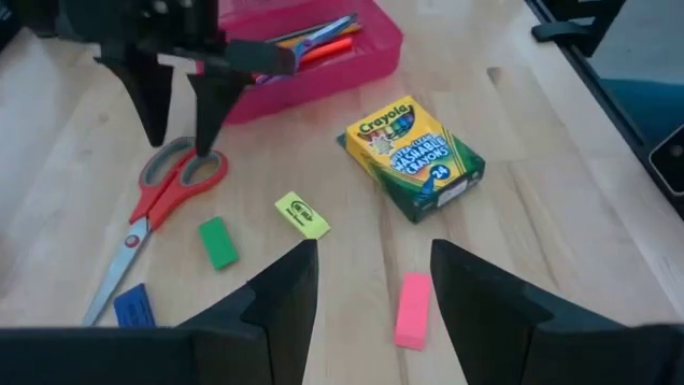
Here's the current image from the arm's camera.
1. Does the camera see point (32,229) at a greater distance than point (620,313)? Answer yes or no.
Yes.
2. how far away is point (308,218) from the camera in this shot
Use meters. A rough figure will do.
Approx. 0.28 meters.
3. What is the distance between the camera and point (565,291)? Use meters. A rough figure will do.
Approx. 0.24 meters.
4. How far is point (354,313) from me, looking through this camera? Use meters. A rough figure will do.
Approx. 0.24 meters.
